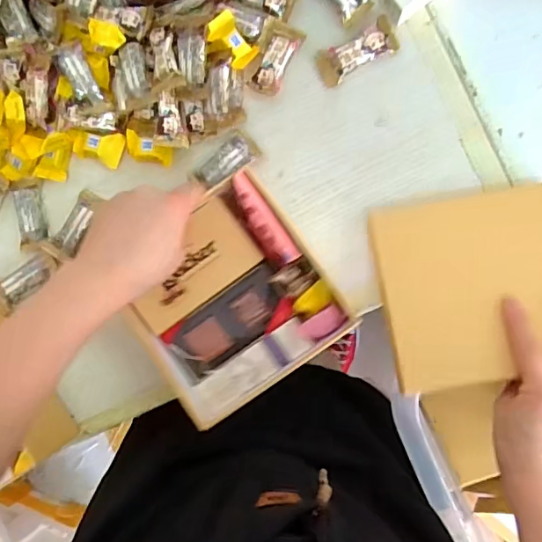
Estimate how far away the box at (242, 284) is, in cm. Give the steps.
Edges: (202, 202), (311, 360)
Real size ~ 17.0 cm
Size in the image = sqrt((311 - 202)**2 + (360 - 202)**2) = 192 px
Focal length ~ 510 px
Depth = focal length * real size / size in the image = 510 * 17.0 / 192 = 45.2 cm
